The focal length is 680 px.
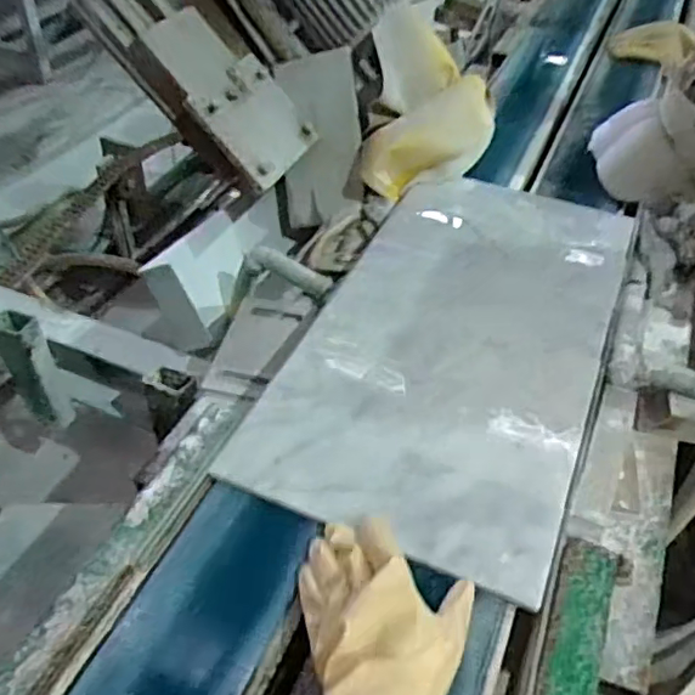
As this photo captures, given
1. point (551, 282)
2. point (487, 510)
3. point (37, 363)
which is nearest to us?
point (487, 510)

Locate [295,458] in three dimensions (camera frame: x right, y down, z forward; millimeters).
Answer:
(-48, 104, 633)

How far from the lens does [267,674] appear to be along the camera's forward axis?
50.7cm

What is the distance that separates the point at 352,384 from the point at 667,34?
1.003m

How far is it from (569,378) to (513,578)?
229 millimetres

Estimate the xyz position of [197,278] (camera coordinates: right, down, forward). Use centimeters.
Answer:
(-21.0, -9.6, 95.0)

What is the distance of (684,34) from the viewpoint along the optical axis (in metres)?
1.234

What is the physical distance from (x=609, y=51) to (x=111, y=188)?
1.025 m

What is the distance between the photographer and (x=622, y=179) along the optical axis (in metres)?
0.927

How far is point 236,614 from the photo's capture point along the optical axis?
1.754ft

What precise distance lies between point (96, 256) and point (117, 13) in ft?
2.424

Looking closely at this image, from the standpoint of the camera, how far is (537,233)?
33.89 inches

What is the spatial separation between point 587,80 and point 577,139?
25.5cm

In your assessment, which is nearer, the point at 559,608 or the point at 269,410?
the point at 559,608

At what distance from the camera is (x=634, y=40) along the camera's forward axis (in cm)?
127.5

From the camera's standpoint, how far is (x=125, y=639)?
1.700 ft

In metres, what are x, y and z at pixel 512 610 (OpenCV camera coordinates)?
(0.131, 0.209, 0.541)

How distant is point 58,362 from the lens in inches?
38.53

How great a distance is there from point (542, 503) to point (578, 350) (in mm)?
187

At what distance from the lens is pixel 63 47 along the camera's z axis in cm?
225.1

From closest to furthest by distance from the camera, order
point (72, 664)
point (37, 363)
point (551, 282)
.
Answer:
point (72, 664), point (551, 282), point (37, 363)

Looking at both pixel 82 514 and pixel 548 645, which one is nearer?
pixel 548 645

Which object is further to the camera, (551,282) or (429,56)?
(429,56)
